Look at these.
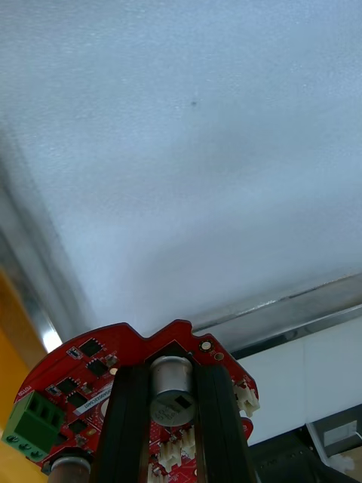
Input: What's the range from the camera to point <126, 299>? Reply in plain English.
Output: Depth: 20.2 centimetres.
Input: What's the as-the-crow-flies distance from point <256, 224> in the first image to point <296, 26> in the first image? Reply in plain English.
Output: 11.4 centimetres
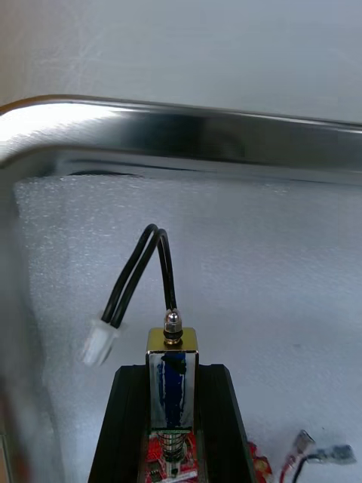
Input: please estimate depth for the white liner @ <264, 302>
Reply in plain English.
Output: Roughly 12.1 centimetres.
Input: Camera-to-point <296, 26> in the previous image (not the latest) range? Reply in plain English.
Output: It's about 15.8 centimetres away.
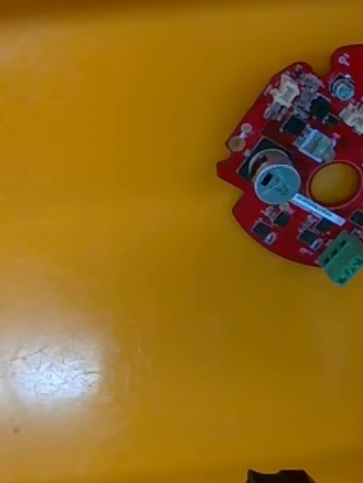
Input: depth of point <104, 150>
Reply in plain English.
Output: Roughly 22.3 centimetres from the viewpoint.
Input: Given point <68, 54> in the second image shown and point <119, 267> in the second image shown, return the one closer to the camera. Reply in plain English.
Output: That would be point <68, 54> in the second image shown.
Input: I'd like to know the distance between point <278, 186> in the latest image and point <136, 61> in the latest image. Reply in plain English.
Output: They're about 6.7 centimetres apart.
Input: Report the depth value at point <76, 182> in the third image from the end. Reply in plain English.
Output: I'd estimate 16.6 centimetres.
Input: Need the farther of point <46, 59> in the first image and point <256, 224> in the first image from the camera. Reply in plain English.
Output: Point <256, 224> in the first image.
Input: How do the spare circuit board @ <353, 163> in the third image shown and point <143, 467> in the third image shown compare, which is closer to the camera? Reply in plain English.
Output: The spare circuit board @ <353, 163> in the third image shown, by the look of it.
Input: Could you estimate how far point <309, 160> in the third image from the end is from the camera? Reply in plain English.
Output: Roughly 18.9 centimetres.
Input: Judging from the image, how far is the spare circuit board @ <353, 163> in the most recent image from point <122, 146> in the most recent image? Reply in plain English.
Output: Best guess: 8.6 centimetres.
